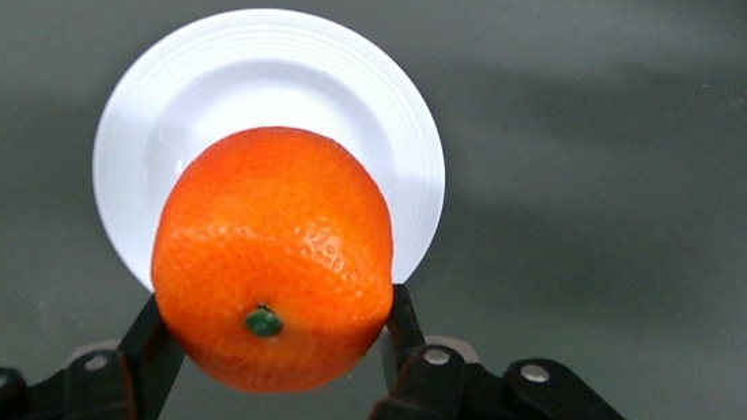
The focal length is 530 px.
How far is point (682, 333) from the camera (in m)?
0.391
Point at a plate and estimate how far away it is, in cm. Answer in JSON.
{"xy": [240, 70], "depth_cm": 32.8}
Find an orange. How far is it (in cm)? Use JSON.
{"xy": [274, 243], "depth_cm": 12.1}
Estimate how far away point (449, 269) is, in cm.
37.9
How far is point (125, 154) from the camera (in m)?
0.335
